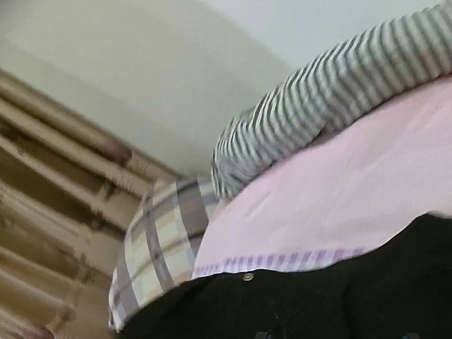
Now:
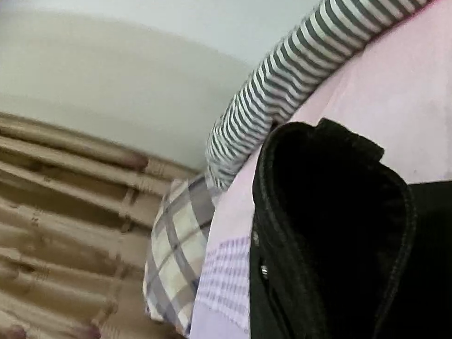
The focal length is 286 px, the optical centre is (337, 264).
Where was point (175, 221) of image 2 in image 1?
[158, 226]
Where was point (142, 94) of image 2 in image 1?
[149, 73]
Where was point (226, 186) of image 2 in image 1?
[232, 195]
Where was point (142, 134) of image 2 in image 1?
[134, 122]
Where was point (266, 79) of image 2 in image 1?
[338, 77]
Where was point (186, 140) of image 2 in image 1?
[180, 138]
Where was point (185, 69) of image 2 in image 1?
[210, 53]
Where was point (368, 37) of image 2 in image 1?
out of view
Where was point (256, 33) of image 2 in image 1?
[309, 31]
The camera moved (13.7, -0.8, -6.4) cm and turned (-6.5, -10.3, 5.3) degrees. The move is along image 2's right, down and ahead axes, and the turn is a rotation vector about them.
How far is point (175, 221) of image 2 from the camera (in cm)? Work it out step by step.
Match in image 1: (158, 226)
Lens distortion: too large to triangulate
Depth: about 79.5 cm
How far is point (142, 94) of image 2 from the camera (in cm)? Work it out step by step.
Match in image 1: (149, 73)
Lens distortion: too large to triangulate
Depth: about 59.8 cm
